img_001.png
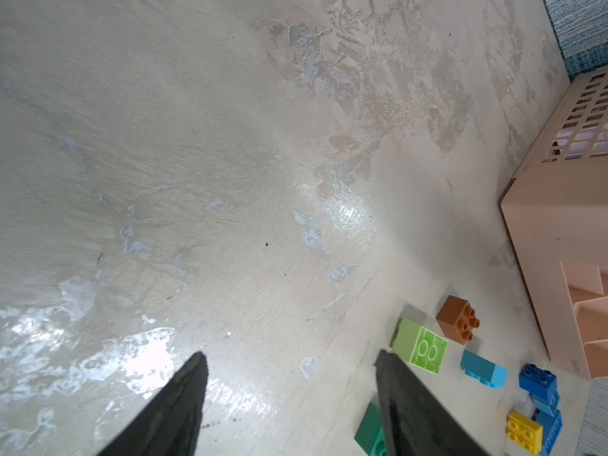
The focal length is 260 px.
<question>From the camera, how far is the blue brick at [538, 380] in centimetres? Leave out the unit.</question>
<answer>36.3</answer>
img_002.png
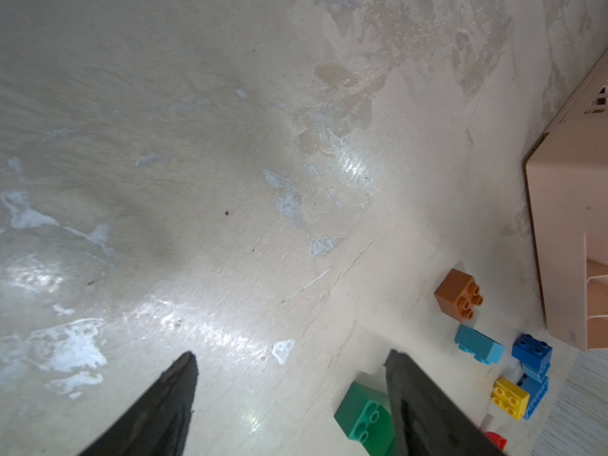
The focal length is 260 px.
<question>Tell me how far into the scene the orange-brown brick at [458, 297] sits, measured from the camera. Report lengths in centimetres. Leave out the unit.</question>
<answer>22.6</answer>
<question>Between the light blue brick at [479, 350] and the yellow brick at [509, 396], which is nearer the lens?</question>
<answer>light blue brick</answer>
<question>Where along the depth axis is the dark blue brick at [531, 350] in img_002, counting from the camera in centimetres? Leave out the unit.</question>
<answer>35.4</answer>
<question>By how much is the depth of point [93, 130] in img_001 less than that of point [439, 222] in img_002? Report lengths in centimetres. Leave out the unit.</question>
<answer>9.9</answer>
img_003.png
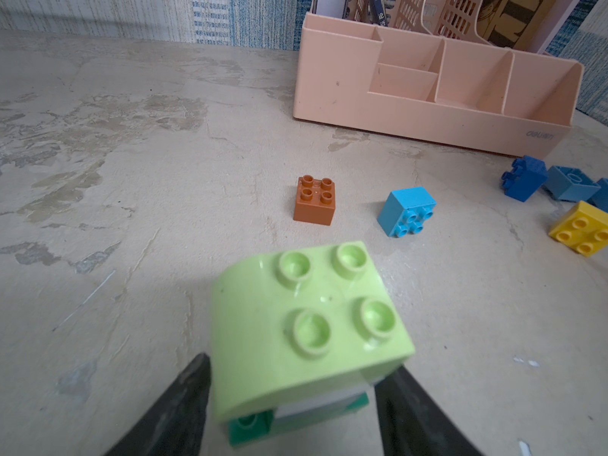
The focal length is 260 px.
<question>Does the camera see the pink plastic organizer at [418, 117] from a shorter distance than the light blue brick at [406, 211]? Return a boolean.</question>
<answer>false</answer>
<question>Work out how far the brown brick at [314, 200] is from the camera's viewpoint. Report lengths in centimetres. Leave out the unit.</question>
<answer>19.3</answer>
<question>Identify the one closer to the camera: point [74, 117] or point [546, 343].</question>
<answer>point [546, 343]</answer>
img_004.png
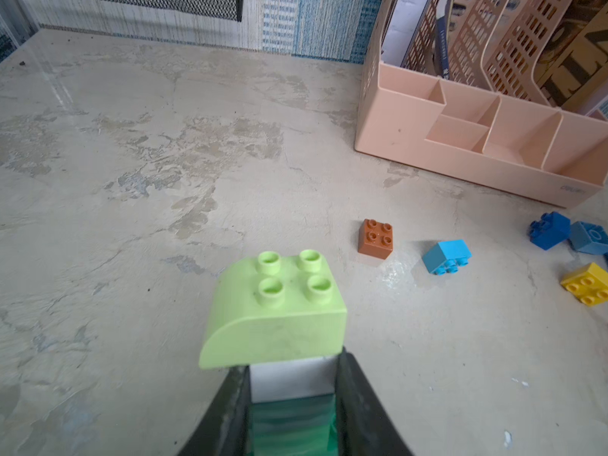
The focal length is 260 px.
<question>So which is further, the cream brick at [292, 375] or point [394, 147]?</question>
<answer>point [394, 147]</answer>
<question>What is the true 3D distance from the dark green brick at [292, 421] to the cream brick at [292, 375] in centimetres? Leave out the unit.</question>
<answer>1.8</answer>
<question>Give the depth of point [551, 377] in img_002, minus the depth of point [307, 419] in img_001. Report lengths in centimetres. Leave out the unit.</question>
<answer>30.5</answer>
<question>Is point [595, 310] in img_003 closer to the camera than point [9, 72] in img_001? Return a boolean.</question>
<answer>false</answer>
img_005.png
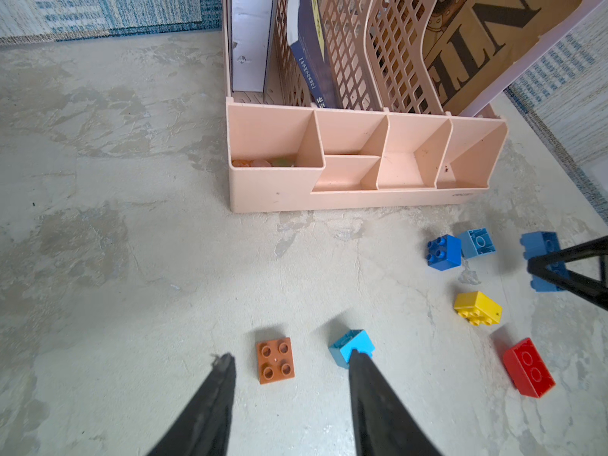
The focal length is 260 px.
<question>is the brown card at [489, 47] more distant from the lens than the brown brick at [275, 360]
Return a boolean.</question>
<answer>true</answer>
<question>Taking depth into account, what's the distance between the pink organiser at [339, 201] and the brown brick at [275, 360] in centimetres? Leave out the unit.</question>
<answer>16.4</answer>
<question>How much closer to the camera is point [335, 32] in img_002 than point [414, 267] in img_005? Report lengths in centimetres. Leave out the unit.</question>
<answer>18.3</answer>
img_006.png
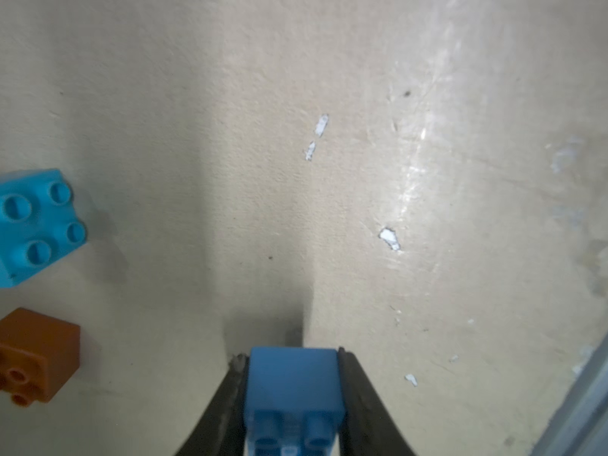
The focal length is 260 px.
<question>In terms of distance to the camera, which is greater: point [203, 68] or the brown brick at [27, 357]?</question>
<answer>brown brick at [27, 357]</answer>
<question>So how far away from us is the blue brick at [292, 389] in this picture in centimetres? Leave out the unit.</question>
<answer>7.8</answer>
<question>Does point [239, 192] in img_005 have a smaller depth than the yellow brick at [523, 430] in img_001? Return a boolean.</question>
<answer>true</answer>
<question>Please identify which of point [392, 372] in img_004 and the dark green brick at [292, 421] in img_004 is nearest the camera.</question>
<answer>dark green brick at [292, 421] in img_004</answer>
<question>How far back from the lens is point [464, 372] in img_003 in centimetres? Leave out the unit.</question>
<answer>14.6</answer>
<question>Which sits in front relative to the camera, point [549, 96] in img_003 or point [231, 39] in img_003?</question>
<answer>point [549, 96] in img_003</answer>
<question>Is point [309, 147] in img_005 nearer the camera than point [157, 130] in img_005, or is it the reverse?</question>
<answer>point [309, 147] in img_005</answer>
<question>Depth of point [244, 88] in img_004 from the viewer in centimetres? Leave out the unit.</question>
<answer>41.2</answer>
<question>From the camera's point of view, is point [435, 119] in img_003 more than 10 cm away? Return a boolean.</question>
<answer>true</answer>
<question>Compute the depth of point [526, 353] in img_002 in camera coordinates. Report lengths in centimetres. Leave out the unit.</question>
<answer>35.5</answer>
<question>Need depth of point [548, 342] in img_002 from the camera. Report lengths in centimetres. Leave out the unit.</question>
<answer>43.7</answer>
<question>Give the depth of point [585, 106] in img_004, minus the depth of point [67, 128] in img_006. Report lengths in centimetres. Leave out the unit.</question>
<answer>24.7</answer>
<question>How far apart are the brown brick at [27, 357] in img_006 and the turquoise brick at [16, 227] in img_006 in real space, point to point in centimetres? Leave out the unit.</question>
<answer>6.5</answer>
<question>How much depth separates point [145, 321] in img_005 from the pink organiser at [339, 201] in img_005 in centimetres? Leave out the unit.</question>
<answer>5.8</answer>
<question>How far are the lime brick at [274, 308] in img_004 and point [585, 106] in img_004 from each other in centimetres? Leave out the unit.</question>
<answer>48.2</answer>
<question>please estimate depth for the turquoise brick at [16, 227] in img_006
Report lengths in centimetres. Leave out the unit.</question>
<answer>7.8</answer>
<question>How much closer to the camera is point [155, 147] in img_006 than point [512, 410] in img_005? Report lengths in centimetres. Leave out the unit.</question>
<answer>19.9</answer>
